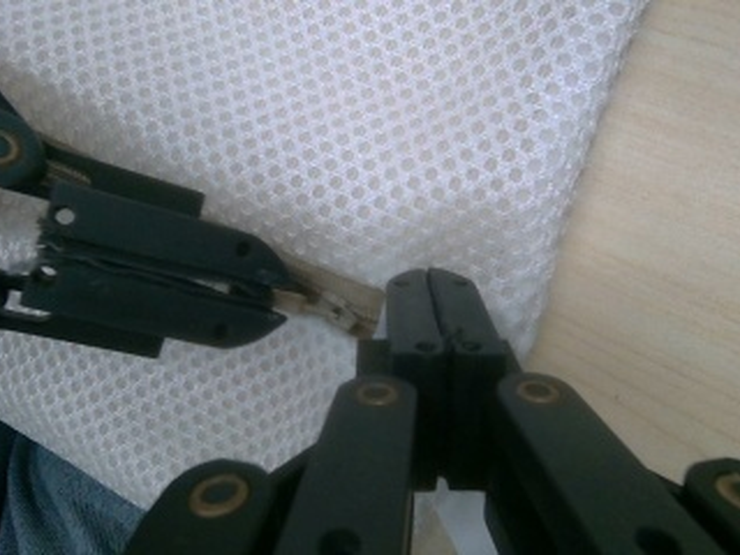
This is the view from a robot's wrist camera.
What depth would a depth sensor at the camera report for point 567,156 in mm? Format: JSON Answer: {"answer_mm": 114}
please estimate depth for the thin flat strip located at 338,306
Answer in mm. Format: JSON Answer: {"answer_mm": 131}
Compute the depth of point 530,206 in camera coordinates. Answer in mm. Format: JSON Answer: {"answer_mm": 116}
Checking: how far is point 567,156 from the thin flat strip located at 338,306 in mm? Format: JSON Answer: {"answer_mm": 66}
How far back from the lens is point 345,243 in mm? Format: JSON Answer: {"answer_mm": 131}
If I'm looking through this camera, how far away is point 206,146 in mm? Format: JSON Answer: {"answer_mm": 137}
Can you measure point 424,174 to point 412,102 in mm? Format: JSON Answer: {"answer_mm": 18}
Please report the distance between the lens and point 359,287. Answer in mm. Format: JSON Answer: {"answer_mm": 132}
